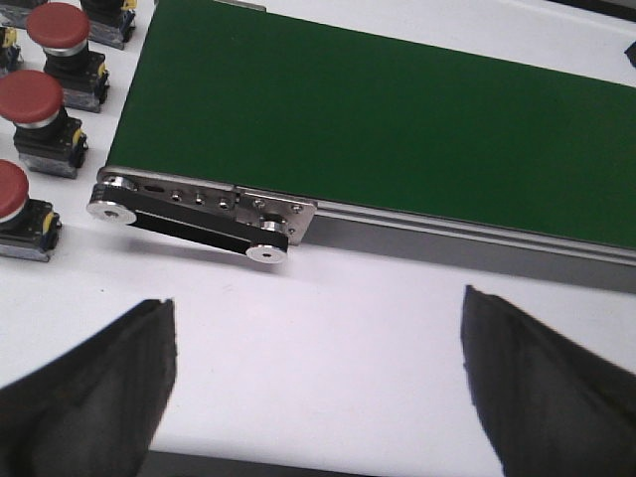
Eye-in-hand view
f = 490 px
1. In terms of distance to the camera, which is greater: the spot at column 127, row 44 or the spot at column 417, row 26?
The spot at column 417, row 26
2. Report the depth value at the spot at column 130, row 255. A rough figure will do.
0.34 meters
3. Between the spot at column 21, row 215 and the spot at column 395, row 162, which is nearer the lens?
The spot at column 21, row 215
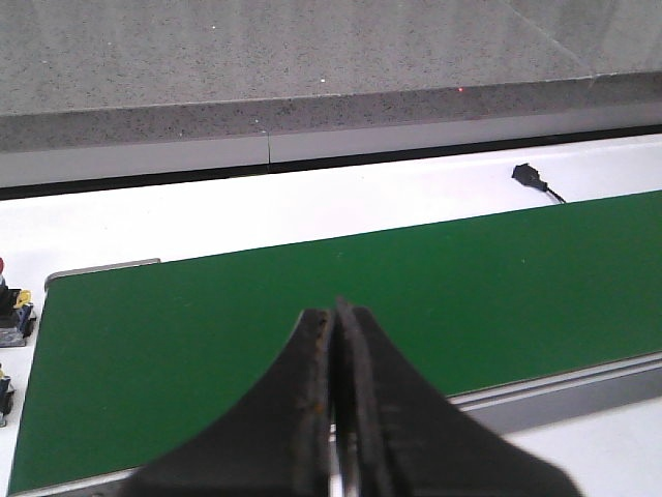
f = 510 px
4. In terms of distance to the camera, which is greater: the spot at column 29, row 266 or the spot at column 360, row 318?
The spot at column 29, row 266
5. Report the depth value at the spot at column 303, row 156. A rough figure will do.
0.58 meters
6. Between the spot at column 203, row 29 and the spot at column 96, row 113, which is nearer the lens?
The spot at column 96, row 113
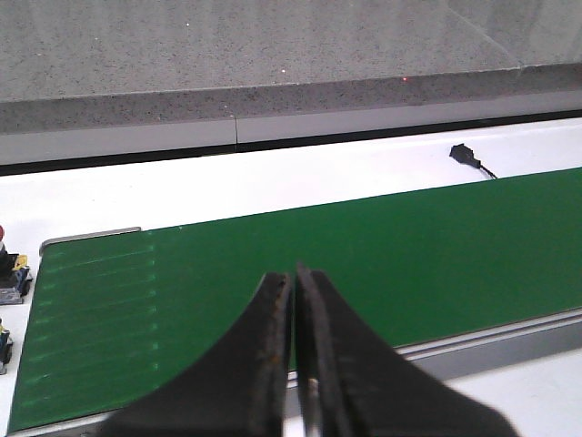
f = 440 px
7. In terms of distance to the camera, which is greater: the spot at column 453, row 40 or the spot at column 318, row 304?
The spot at column 453, row 40
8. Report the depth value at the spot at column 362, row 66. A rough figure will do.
0.56 meters
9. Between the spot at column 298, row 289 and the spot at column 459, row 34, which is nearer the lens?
The spot at column 298, row 289
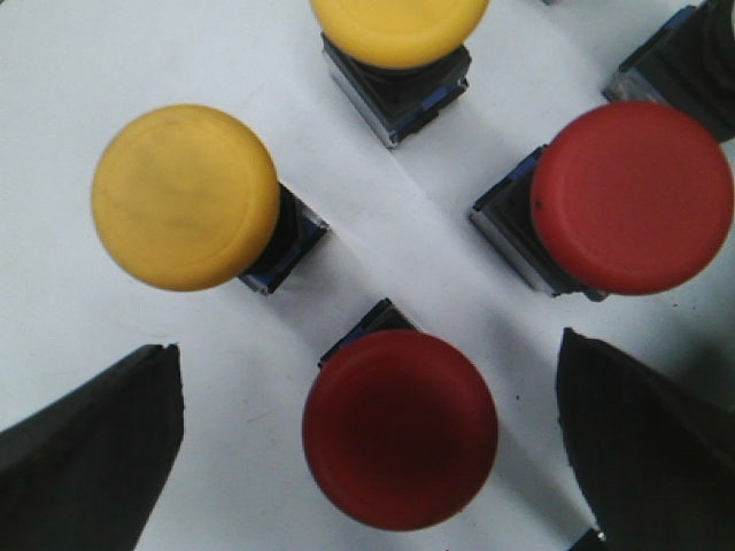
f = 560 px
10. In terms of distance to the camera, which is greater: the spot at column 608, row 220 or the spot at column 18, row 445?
The spot at column 608, row 220
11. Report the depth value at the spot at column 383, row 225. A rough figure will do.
0.19 meters
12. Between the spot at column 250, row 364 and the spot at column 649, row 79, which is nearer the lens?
The spot at column 649, row 79
